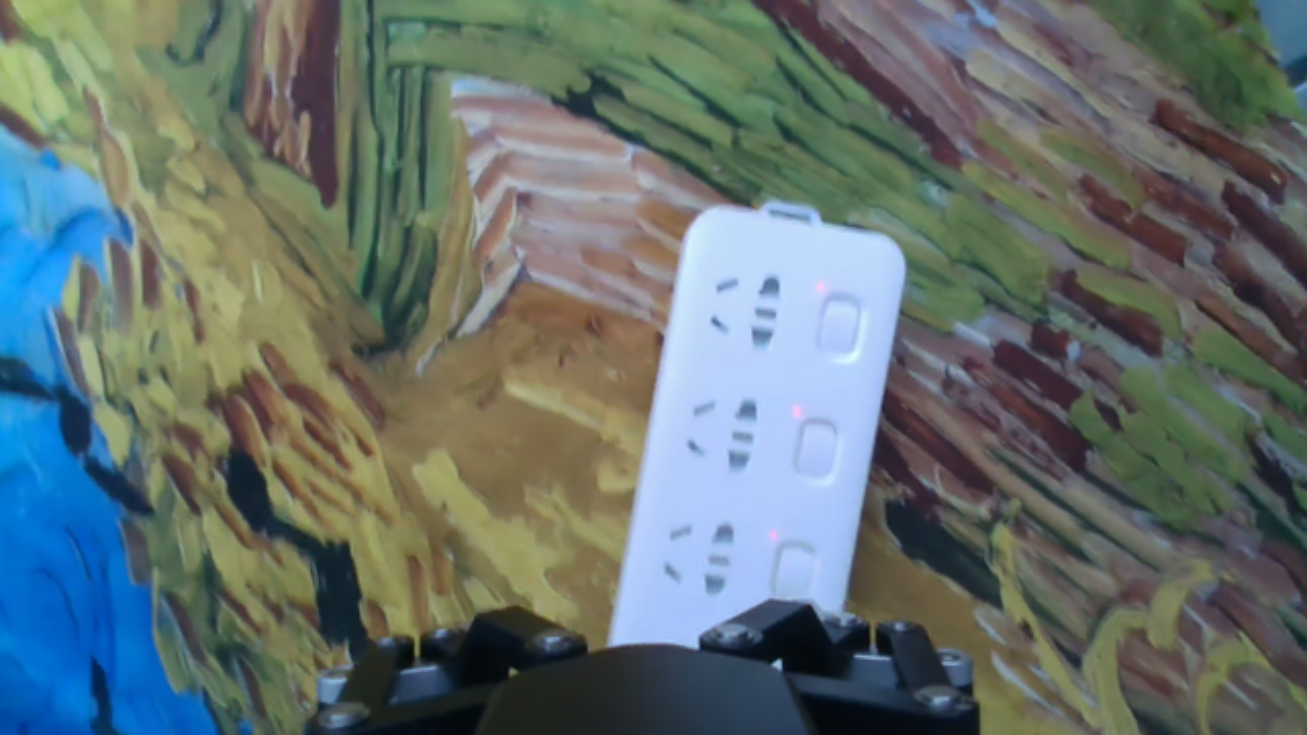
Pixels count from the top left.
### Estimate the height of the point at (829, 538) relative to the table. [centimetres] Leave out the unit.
2.8

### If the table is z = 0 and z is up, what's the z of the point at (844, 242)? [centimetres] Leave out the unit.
2.9

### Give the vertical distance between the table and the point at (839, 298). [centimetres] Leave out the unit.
2.8

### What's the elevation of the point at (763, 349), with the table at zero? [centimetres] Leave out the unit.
2.8

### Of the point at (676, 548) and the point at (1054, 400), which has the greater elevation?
point at (676, 548)

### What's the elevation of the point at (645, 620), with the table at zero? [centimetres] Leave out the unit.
2.7

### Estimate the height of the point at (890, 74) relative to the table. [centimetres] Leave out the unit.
0.0

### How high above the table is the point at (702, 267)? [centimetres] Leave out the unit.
2.7

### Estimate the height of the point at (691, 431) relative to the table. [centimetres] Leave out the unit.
2.8

